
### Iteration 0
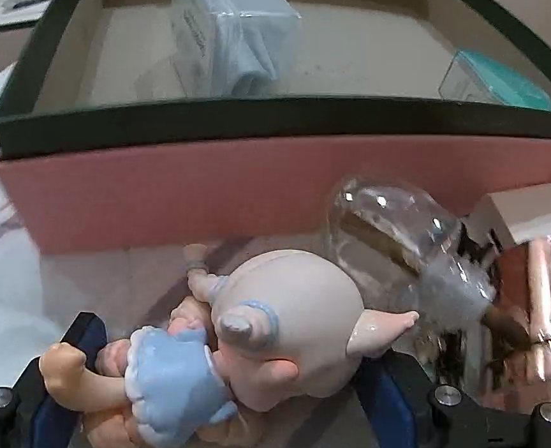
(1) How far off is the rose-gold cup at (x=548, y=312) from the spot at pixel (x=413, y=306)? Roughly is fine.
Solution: roughly 5 centimetres
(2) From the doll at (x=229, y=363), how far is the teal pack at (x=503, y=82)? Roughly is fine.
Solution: roughly 19 centimetres

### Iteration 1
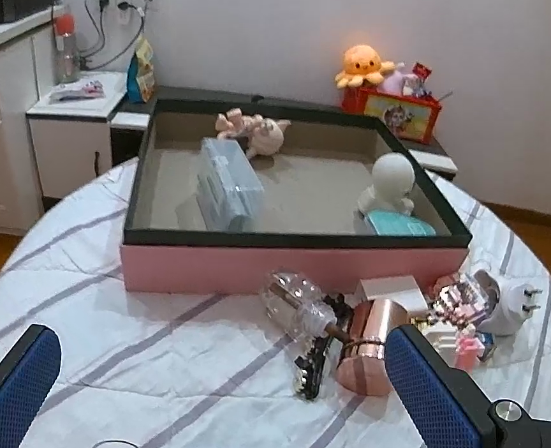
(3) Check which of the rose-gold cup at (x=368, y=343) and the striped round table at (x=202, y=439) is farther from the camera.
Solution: the rose-gold cup
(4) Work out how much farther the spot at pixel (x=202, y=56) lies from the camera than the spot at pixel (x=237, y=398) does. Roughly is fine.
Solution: roughly 114 centimetres
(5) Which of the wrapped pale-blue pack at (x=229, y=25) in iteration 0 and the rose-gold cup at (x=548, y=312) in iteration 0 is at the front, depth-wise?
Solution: the rose-gold cup
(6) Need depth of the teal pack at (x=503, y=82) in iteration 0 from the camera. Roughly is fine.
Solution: roughly 17 centimetres

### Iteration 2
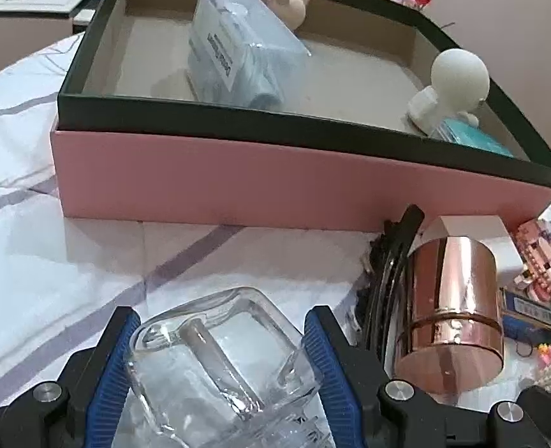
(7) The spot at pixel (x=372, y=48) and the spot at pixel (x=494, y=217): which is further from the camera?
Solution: the spot at pixel (x=372, y=48)

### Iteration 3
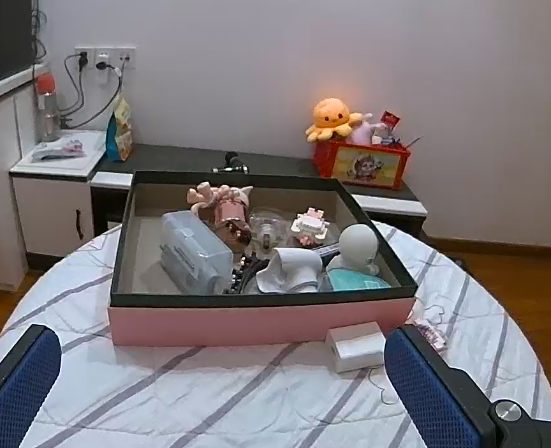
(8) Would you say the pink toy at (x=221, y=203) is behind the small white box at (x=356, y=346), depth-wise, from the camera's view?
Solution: yes
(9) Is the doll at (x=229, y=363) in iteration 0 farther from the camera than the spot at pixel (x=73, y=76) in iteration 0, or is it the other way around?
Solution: the spot at pixel (x=73, y=76) in iteration 0

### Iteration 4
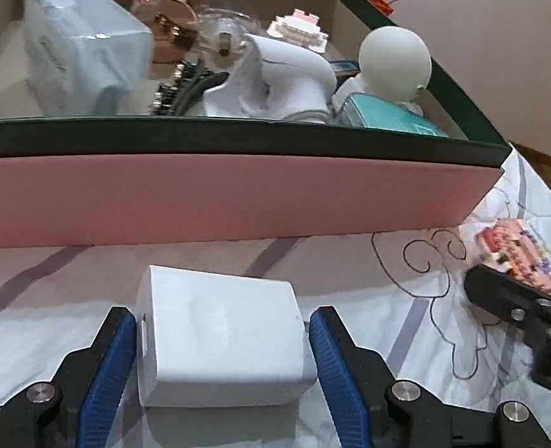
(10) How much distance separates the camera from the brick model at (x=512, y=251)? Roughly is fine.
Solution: roughly 17 centimetres
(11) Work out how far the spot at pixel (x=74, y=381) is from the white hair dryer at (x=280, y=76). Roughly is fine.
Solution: roughly 14 centimetres
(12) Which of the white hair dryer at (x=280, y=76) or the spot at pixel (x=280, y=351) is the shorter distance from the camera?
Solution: the spot at pixel (x=280, y=351)
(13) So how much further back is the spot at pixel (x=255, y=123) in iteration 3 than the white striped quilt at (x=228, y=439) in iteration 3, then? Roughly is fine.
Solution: roughly 126 centimetres
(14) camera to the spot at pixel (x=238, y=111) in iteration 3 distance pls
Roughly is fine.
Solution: roughly 148 centimetres
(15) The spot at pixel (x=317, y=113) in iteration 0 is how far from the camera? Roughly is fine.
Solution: roughly 10 centimetres
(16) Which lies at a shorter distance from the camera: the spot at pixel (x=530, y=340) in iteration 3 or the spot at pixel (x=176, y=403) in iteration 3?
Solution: the spot at pixel (x=176, y=403) in iteration 3
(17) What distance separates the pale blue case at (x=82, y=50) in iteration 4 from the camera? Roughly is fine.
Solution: roughly 12 centimetres
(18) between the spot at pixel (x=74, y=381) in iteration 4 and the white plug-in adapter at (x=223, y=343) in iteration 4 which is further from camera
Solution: the white plug-in adapter at (x=223, y=343) in iteration 4
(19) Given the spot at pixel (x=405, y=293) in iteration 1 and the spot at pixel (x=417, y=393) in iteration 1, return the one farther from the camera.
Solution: the spot at pixel (x=405, y=293) in iteration 1
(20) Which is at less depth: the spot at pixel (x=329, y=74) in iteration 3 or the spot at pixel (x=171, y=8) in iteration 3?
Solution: the spot at pixel (x=171, y=8) in iteration 3
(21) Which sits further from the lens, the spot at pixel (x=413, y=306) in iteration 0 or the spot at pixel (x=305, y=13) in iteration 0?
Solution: the spot at pixel (x=305, y=13) in iteration 0
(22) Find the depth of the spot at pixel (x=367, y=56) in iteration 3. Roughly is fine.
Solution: roughly 142 centimetres
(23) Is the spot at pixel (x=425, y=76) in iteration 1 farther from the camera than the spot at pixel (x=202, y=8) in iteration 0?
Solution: yes
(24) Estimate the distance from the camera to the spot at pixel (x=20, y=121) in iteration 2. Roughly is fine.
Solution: roughly 17 centimetres
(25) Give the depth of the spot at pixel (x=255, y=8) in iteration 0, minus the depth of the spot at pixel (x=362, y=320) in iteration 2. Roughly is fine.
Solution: -3 centimetres
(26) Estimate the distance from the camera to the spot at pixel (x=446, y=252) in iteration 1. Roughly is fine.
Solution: roughly 31 centimetres
